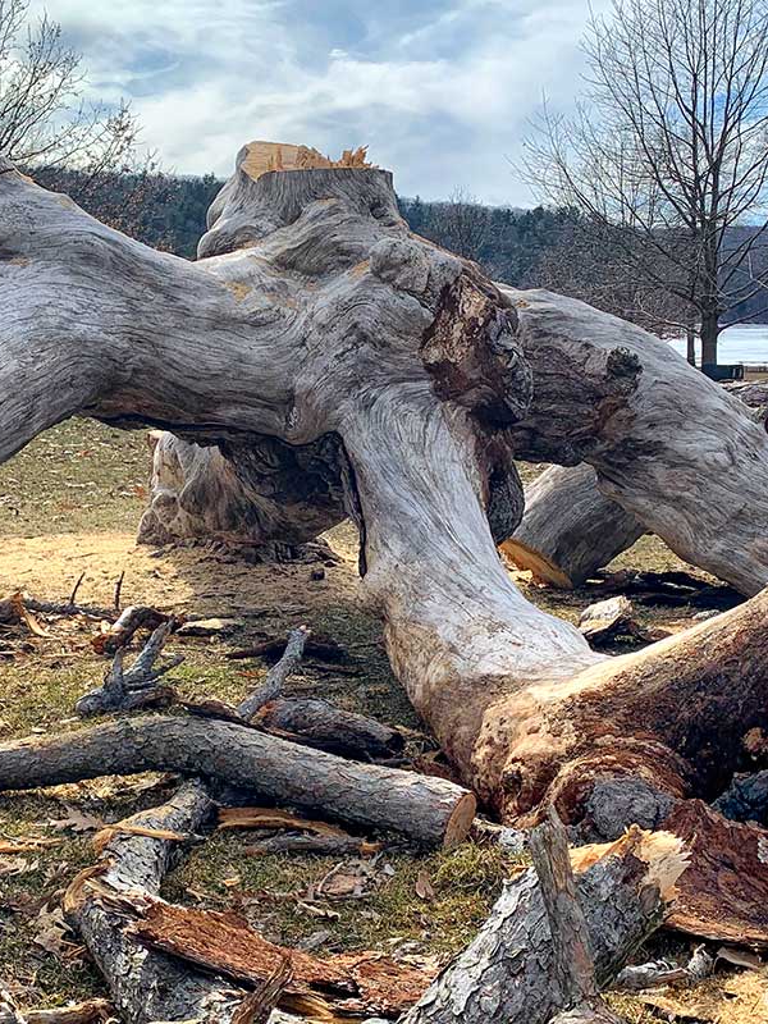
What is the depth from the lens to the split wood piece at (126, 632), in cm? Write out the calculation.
Opposite edges: (92, 649), (160, 610)
Physical size across the line of sight ≈ 39.8 cm
Size in the image = √((160 - 92)² + (649 - 610)²) = 78 px
Focal length ≈ 1130 px
Distance = focal length × physical size / size in the image = 1130 × 39.8 / 78 = 576.6 cm
